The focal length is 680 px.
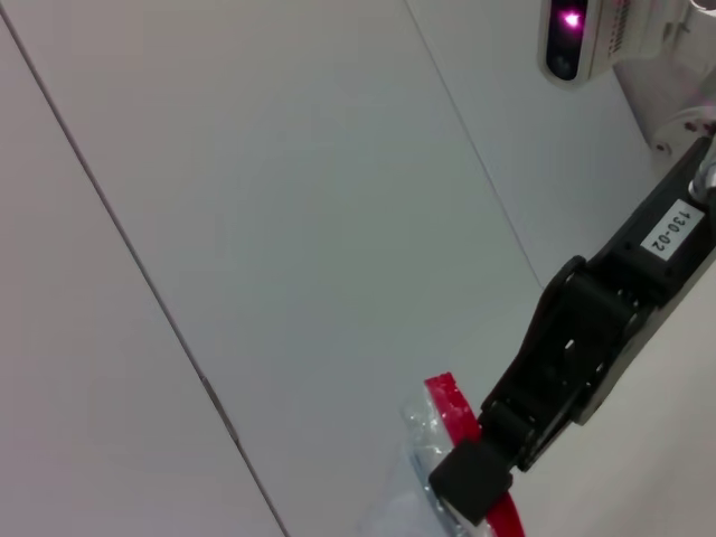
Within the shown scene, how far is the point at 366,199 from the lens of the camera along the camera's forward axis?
1.793ft

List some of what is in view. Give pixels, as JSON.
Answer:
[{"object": "zipper", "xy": [448, 406]}]

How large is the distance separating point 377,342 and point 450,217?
6.27 inches

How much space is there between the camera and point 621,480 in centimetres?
53.0

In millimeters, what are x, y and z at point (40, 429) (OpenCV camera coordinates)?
(-155, 79, 344)

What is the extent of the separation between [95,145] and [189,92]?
8.1cm

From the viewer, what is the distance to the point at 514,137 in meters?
0.732

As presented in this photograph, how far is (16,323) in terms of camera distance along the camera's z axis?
0.346 m

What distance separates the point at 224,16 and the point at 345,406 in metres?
0.287

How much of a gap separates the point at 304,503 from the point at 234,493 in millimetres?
57

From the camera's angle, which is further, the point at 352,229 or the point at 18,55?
the point at 352,229

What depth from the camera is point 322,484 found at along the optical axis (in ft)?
1.513

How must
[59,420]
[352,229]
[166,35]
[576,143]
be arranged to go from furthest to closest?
[576,143]
[352,229]
[166,35]
[59,420]

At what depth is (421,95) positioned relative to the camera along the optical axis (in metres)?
0.625

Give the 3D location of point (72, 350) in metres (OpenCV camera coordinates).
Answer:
(-0.146, 0.042, 0.361)

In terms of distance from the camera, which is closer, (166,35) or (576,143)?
(166,35)

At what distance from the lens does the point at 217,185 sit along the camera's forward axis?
0.447 metres

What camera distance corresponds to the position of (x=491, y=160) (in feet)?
2.268
